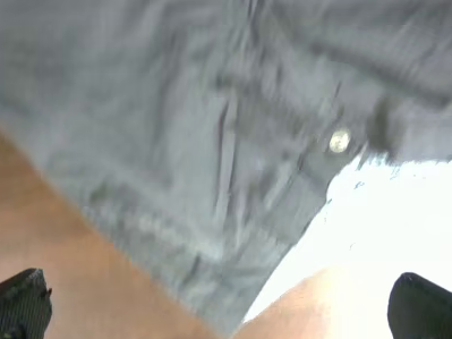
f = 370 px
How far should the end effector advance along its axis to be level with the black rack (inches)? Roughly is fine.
not visible

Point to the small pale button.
(339,142)

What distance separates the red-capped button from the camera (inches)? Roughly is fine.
not in the image

